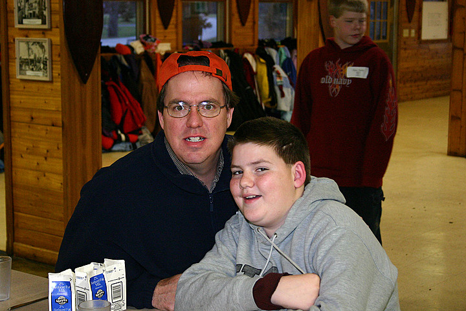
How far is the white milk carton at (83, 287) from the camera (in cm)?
156.2
